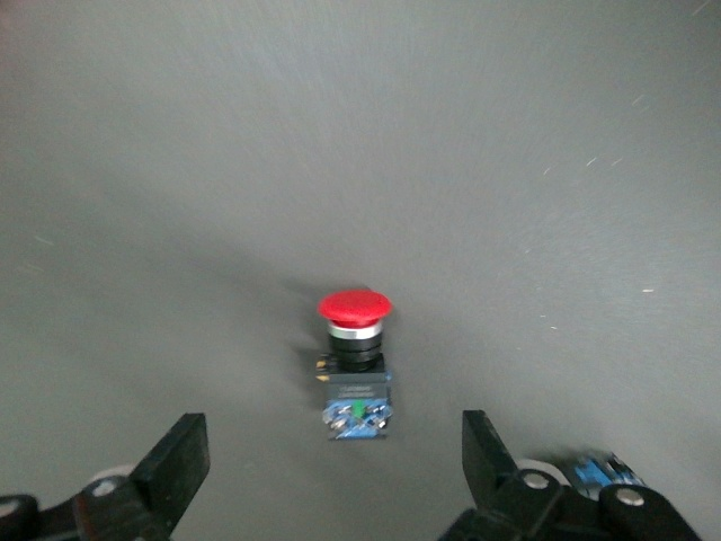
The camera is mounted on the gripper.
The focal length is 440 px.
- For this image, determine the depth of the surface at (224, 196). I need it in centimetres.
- 24.1 centimetres
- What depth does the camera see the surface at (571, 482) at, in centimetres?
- 25.9 centimetres
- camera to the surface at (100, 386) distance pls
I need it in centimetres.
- 26.2 centimetres
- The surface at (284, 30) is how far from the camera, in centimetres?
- 22.4 centimetres
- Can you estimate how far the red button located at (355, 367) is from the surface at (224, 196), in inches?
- 4.6 inches
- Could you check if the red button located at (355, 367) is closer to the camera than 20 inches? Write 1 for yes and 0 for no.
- 1
